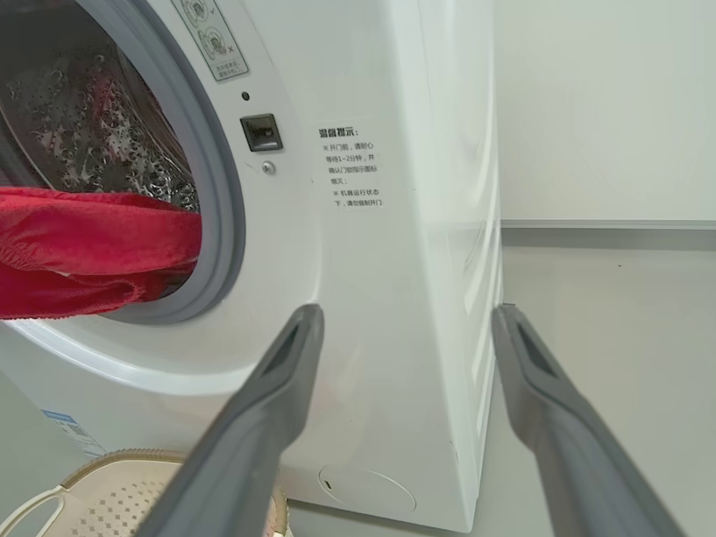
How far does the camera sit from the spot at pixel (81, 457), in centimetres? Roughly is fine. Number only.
72
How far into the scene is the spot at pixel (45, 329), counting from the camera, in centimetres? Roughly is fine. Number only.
49
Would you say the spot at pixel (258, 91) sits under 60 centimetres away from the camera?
Yep.
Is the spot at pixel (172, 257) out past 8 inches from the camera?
Yep.
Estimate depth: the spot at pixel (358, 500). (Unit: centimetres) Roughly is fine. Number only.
48
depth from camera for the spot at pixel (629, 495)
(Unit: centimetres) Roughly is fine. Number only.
6
